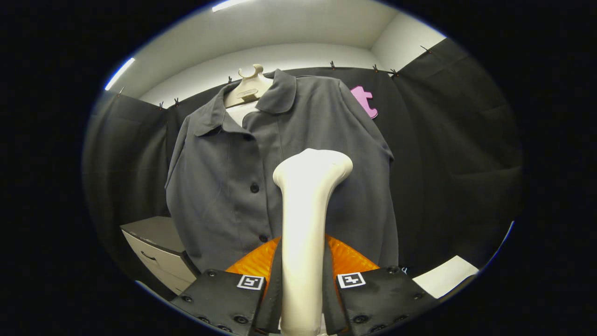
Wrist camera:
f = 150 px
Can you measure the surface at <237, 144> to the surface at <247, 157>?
0.035 m
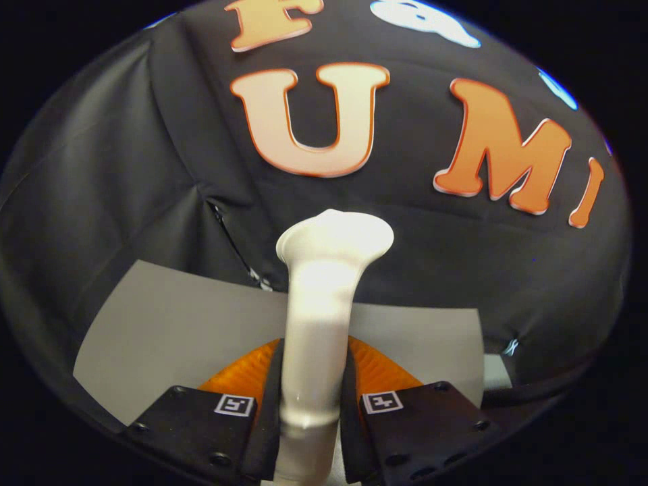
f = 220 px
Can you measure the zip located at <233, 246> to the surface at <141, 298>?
0.597 m
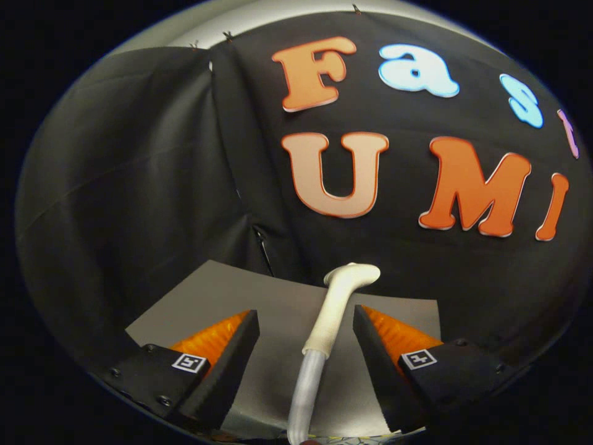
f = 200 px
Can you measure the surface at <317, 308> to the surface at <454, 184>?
0.552 m
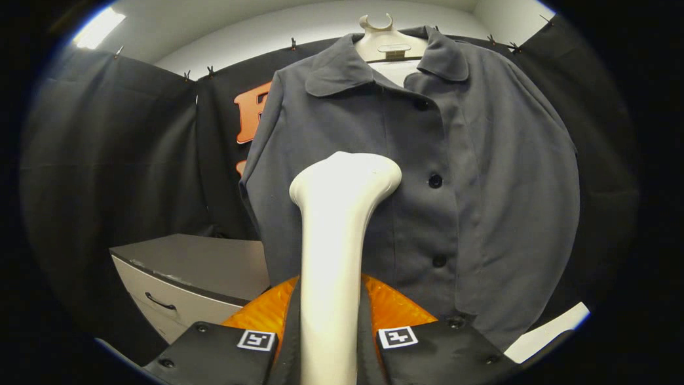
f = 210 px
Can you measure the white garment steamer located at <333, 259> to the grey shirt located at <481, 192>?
0.197 m
